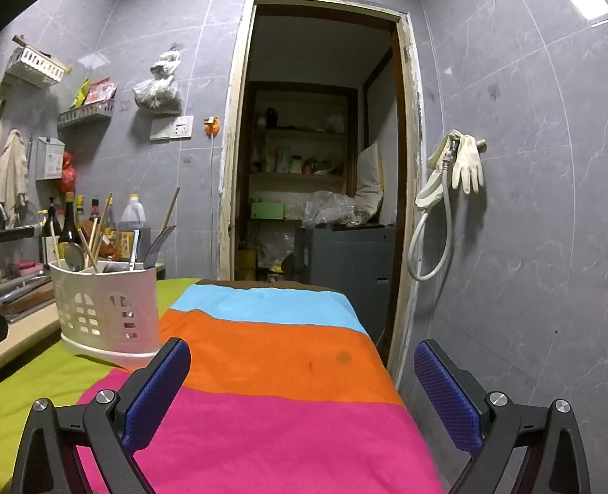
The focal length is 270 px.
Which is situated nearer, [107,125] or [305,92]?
[107,125]

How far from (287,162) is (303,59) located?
0.877 meters

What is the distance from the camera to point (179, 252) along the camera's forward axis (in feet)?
2.960

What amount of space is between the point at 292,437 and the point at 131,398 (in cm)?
18.4

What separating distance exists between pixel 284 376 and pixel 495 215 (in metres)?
0.758

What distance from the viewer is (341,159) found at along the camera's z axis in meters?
2.209

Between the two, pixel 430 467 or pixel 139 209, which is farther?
pixel 139 209

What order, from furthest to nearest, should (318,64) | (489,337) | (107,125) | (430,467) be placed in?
1. (318,64)
2. (107,125)
3. (489,337)
4. (430,467)

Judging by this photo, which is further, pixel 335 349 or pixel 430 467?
pixel 335 349

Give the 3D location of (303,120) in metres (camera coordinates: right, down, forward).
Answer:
(-0.002, -1.087, 2.146)

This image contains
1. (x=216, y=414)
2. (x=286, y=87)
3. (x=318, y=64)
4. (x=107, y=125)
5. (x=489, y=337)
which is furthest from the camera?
(x=286, y=87)

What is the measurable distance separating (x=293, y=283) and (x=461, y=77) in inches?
38.29

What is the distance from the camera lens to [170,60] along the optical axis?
29.50 inches

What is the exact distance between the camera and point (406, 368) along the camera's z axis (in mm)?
1041

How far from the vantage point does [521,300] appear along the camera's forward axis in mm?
541

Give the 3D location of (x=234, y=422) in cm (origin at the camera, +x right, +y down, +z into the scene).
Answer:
(-6.5, 16.3, 20.7)

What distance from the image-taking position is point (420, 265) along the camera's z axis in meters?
0.976

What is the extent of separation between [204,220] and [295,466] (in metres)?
0.863

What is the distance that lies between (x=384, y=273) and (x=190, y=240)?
0.984m

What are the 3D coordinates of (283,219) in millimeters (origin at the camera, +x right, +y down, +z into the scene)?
(-158, -214, 2094)

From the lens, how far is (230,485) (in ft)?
0.431

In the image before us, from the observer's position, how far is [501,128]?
60.1 cm

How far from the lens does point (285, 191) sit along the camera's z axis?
2.225 meters
